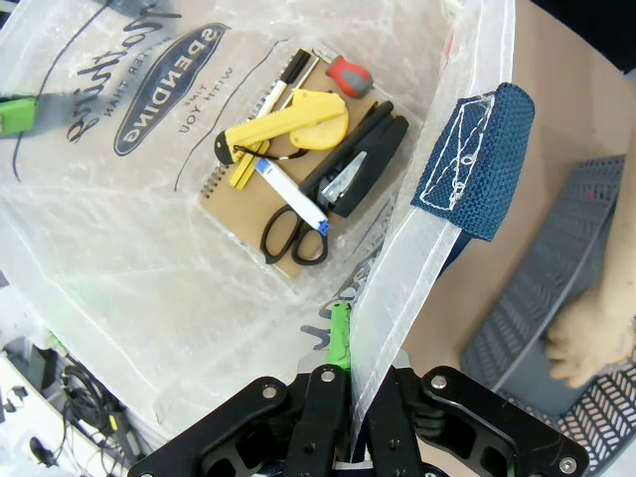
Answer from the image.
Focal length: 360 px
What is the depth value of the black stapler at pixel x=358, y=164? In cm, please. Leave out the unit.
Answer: 24.1
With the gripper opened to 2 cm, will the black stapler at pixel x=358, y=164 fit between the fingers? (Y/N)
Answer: N.
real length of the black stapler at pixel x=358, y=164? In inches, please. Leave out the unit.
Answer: 3.1
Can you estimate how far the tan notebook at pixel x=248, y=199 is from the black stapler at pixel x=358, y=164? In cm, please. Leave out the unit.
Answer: 9.3
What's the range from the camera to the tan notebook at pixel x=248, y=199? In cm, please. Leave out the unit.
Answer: 28.2
